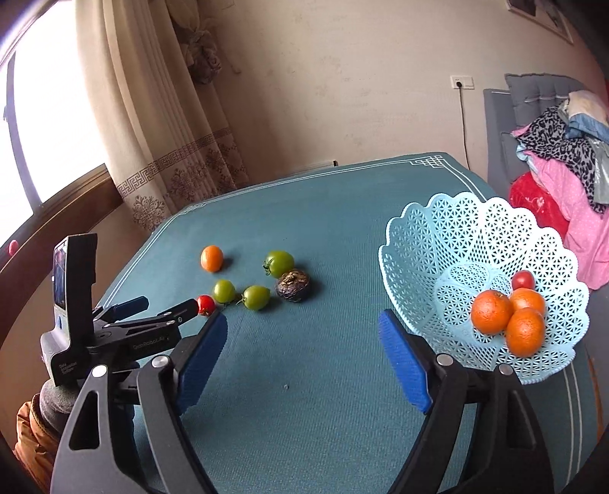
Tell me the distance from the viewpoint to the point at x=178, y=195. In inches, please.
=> 31.9 in
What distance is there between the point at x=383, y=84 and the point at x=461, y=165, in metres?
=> 1.057 m
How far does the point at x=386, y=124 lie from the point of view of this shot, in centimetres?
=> 121.9 cm
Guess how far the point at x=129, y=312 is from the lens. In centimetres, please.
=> 21.7 cm
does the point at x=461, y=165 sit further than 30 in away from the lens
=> no
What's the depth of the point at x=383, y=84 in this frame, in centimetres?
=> 106.6 cm
